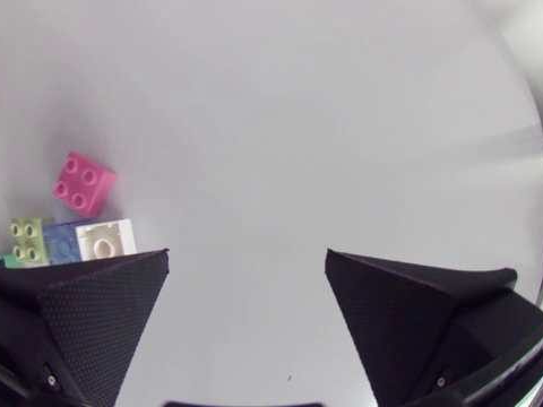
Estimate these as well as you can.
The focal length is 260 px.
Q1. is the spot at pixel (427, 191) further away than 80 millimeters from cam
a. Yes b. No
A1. a.

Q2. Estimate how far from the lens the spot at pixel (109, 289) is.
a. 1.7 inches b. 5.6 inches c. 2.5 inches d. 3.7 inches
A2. c.

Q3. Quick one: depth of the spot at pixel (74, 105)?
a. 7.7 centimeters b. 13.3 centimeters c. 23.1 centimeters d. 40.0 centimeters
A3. b.

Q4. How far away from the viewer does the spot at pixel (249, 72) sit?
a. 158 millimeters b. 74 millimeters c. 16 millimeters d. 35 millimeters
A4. a.

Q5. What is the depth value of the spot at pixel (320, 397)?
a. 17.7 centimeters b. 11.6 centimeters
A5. a.

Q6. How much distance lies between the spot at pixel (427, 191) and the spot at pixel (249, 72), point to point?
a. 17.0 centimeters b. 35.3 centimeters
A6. a.

